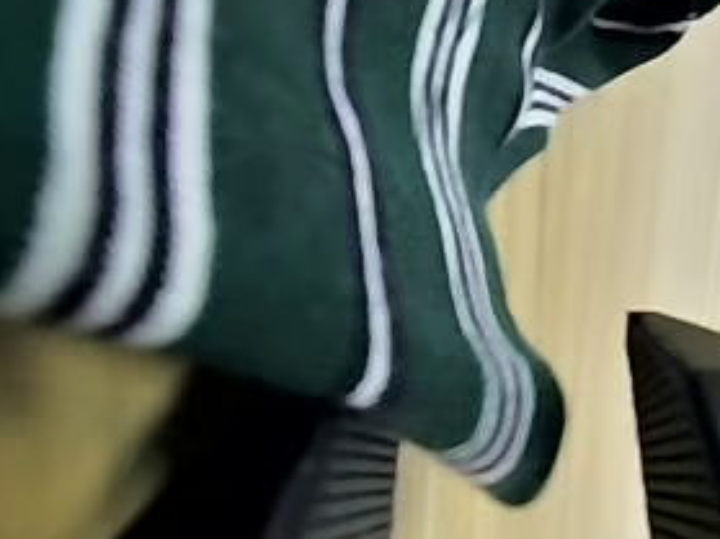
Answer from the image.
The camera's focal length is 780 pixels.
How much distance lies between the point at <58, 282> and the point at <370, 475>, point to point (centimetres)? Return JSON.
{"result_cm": 3}
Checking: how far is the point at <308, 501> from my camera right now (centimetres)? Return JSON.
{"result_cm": 7}
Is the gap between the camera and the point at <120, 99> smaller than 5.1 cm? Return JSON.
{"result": false}
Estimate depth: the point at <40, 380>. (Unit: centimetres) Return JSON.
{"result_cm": 8}
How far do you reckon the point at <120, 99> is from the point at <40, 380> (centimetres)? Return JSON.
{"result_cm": 3}
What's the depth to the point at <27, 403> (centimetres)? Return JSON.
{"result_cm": 8}
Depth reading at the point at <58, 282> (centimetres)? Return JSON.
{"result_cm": 6}
